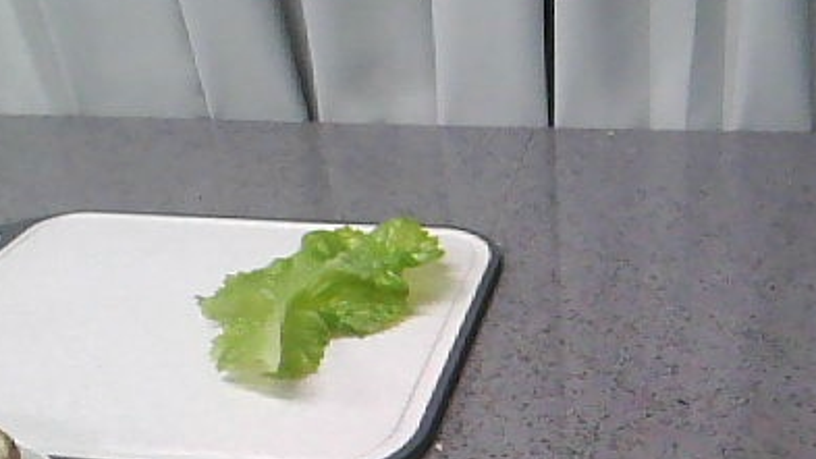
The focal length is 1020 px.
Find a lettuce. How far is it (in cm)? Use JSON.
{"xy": [281, 312], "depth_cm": 52.4}
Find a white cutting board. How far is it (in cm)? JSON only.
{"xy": [73, 339], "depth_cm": 54.5}
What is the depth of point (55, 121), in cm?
84.4
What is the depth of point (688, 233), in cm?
64.5
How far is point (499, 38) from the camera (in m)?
0.778
